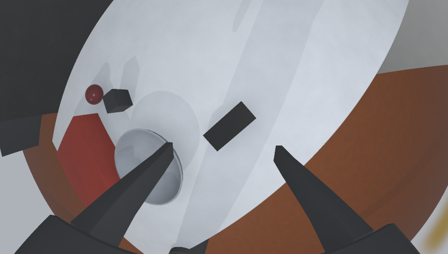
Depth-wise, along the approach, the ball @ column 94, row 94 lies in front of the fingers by 11 centimeters.
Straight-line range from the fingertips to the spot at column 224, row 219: 21 centimeters.
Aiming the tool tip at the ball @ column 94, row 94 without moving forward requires 25 centimeters left and 6 centimeters up.
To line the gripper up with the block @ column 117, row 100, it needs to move 18 centimeters left.
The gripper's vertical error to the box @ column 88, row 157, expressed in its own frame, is 5 centimeters down.
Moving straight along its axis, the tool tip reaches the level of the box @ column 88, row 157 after 6 centimeters.
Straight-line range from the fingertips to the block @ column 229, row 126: 9 centimeters.
